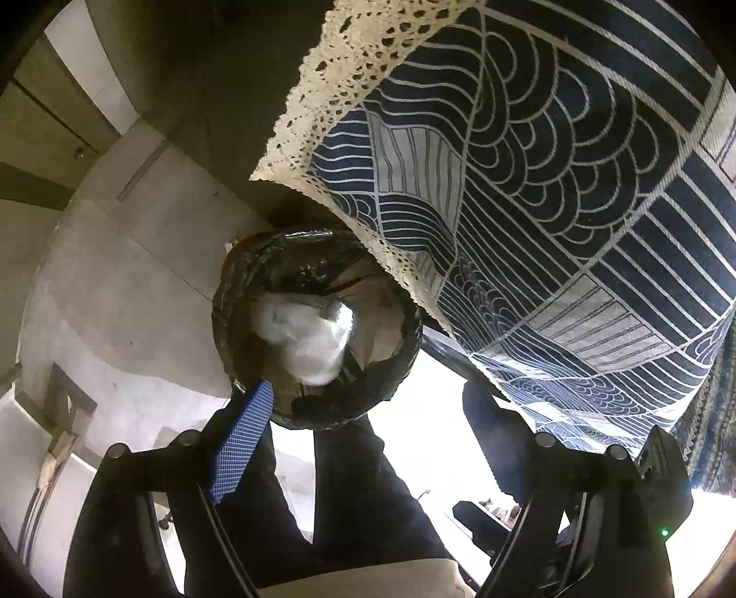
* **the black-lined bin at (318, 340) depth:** 36.8 centimetres
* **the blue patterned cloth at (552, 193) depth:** 8.4 centimetres
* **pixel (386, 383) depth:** 38.4 centimetres
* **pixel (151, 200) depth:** 56.8 centimetres
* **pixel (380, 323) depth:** 40.8 centimetres
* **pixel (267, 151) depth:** 18.7 centimetres
